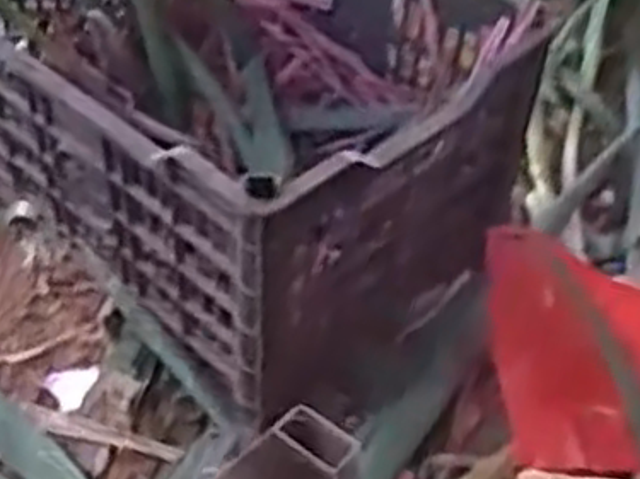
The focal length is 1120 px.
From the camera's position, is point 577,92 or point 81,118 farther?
point 577,92

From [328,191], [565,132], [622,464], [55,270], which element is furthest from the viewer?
[565,132]

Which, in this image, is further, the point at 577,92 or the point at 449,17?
the point at 577,92

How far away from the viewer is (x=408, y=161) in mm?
865

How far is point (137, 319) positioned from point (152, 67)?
0.266 meters

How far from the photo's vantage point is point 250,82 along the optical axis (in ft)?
3.580

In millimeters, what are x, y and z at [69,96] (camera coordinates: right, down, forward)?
(-196, -112, 860)

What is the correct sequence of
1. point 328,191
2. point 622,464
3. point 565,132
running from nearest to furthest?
point 328,191, point 622,464, point 565,132

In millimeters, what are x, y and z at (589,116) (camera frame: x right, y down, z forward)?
(281, -129, 1187)

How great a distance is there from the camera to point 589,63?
124.4 centimetres

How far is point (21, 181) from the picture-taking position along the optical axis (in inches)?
41.48

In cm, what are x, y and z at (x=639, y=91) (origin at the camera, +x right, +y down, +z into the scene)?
(34.1, -16.0, 122.1)

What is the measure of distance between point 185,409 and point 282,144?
25.1cm

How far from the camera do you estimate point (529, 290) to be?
3.144ft

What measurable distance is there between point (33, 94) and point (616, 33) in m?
0.686

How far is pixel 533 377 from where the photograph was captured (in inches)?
36.13

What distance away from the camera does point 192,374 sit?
93.7 cm

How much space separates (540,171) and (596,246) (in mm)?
103

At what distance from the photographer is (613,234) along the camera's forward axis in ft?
3.560

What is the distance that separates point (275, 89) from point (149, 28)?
0.455 feet

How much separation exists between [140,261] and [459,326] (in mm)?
281

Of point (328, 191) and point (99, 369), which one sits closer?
point (328, 191)

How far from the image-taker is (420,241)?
977 mm
